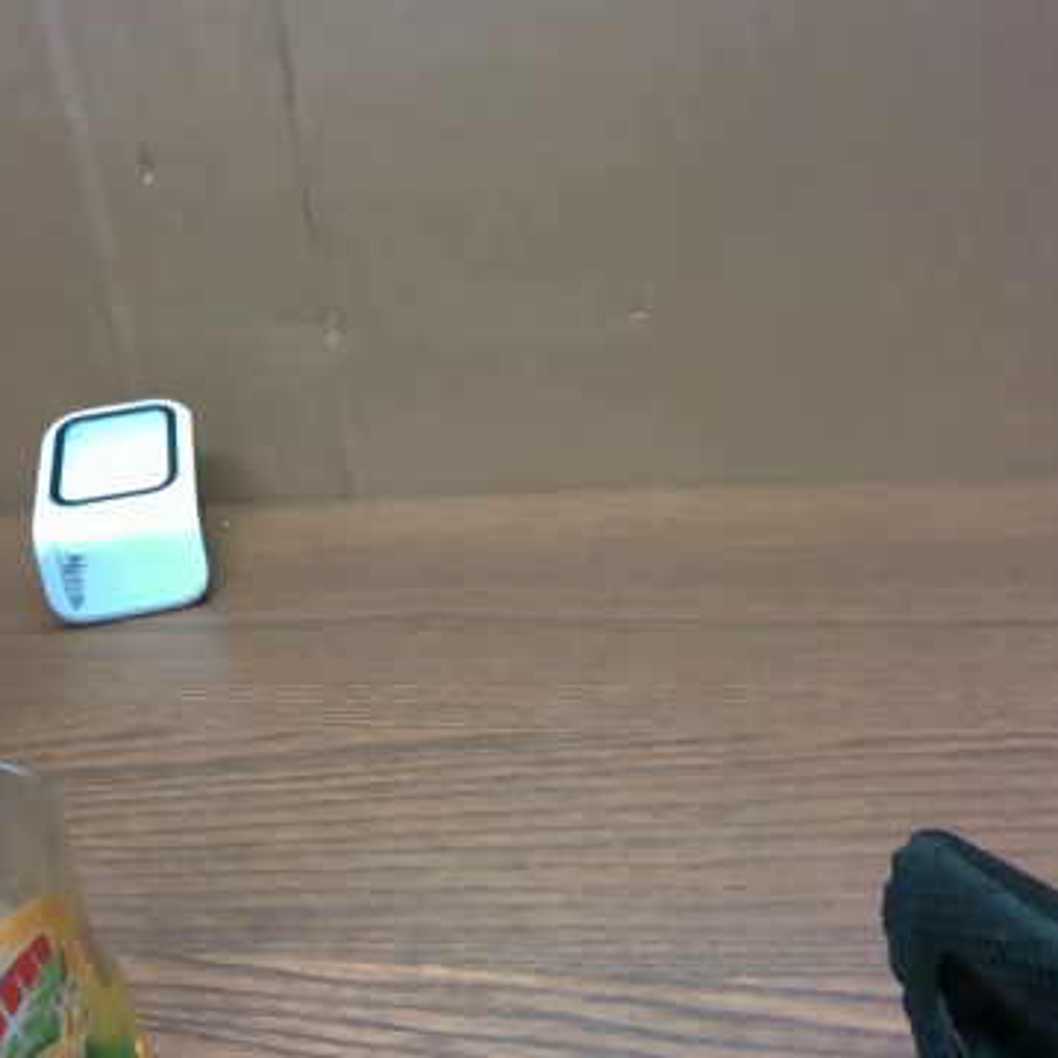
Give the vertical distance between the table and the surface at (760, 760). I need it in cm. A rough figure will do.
approx. 0 centimetres
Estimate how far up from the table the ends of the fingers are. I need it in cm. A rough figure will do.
approx. 19 centimetres
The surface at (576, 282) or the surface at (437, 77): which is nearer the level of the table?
the surface at (576, 282)
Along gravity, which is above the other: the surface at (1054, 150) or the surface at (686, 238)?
the surface at (1054, 150)
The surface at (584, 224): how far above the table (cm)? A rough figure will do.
approx. 17 centimetres
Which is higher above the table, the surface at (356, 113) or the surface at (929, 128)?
the surface at (356, 113)
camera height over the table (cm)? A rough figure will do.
approx. 26 centimetres
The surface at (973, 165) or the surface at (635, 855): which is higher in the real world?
the surface at (973, 165)
